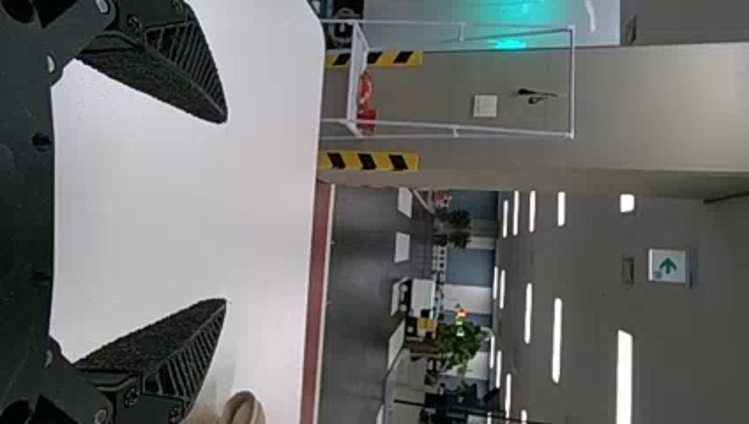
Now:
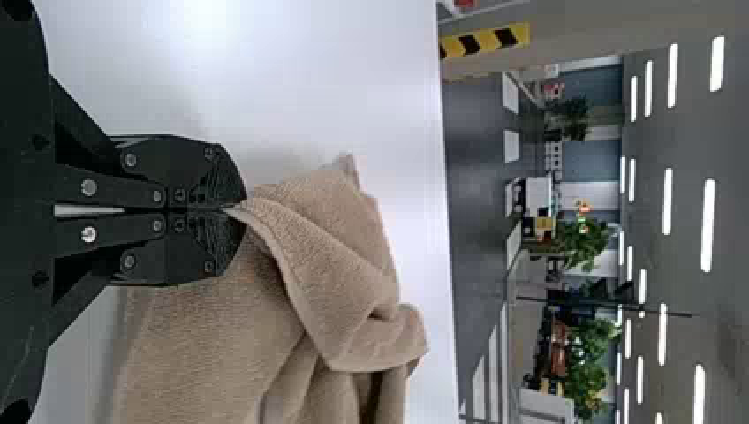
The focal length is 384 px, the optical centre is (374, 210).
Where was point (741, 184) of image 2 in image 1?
[579, 306]
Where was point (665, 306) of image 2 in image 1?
[525, 413]
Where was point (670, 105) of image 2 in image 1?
[531, 229]
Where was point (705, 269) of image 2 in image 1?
[555, 380]
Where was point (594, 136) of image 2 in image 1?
[474, 245]
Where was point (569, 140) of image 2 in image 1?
[453, 246]
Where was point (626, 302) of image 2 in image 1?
[494, 410]
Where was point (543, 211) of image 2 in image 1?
[425, 312]
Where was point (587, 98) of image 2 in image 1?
[470, 211]
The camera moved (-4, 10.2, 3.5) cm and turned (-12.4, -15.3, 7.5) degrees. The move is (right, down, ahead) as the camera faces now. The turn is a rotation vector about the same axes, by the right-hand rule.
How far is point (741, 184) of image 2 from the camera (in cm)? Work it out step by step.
In image 1: (579, 306)
Lens distortion: small
With the camera's turn undone = (579, 306) rotated by (12.4, 15.3, -7.5) degrees = (737, 192)
Disparity in y = 192 - 184 = 8 px, too small to triangulate
Depth ~ 429.0 cm
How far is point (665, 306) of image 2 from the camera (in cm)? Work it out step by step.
In image 1: (525, 413)
Lens distortion: small
With the camera's turn undone = (525, 413) rotated by (12.4, 15.3, -7.5) degrees = (664, 310)
Disparity in y = 310 - 306 = 4 px, too small to triangulate
Depth ~ 719.0 cm
